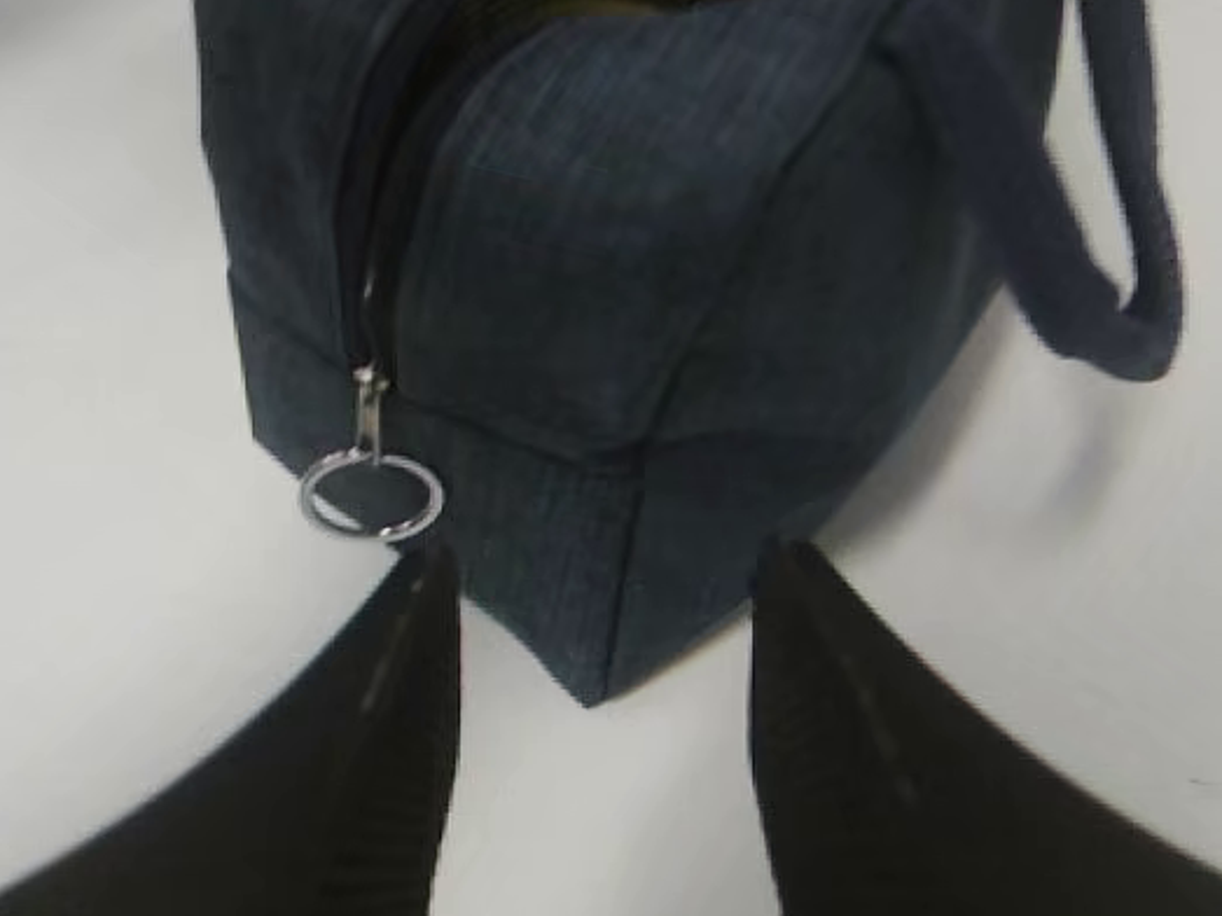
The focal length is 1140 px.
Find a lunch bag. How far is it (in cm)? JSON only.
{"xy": [632, 181], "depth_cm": 16.3}
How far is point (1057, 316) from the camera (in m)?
0.201
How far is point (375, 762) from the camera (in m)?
0.082
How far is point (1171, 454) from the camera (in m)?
0.329
